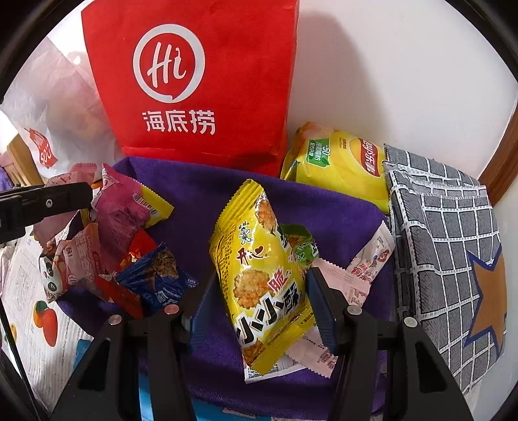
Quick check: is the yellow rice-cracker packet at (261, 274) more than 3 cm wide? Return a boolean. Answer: true
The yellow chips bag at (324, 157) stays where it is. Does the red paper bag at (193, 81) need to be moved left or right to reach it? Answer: right
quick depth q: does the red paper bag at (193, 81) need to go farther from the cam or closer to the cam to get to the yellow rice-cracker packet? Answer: closer
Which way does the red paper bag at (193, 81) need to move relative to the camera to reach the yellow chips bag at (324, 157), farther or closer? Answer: farther
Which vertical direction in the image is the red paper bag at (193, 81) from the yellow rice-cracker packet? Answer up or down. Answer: up
